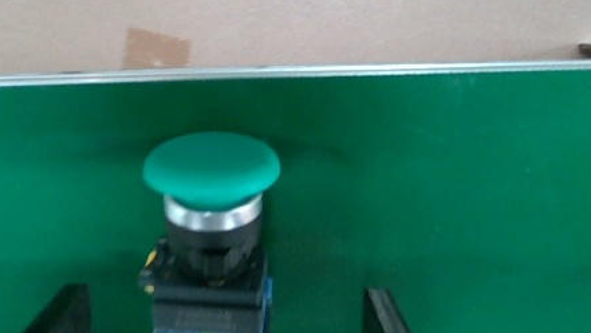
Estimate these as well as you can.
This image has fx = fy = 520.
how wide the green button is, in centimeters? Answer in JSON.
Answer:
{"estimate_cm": 3.9}
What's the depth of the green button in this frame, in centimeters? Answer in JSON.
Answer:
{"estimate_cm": 14.5}
